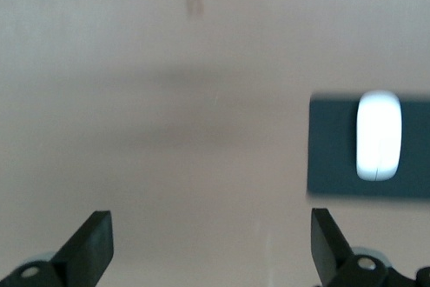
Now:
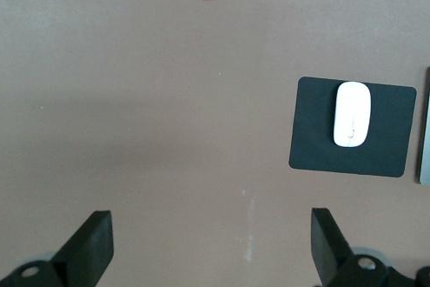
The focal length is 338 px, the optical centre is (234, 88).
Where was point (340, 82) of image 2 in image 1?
[362, 93]
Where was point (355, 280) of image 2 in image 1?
on the gripper
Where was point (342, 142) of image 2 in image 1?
[369, 165]
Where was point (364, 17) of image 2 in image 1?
[386, 13]
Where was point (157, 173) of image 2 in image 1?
[162, 207]
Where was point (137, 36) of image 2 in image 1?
[122, 62]
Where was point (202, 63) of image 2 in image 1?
[196, 86]
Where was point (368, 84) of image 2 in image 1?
[398, 93]
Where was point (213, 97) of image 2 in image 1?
[212, 123]
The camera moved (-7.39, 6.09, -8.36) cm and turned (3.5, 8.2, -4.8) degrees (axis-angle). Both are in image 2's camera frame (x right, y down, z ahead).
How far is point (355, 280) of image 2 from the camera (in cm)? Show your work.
In image 1: it moves with the camera, so can't triangulate
Depth by eye ≈ 9.6 cm
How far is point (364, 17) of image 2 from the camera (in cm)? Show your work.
In image 1: (386, 13)
Lens distortion: small
With the camera's turn undone = (386, 13) rotated by (-3.5, -8.2, 4.8) degrees = (334, 48)
Shift in y = 48 - 17 = 31 px
Pixels from centre = 48 - 88 = -40 px
Depth = (focal length * move down - pixels from centre * move ahead) / shift = (338 * 6.09 - (-40) * (-8.36)) / 31 = (2058.42 - 334.4) / 31 = 1724.02 / 31 = 55.6 cm
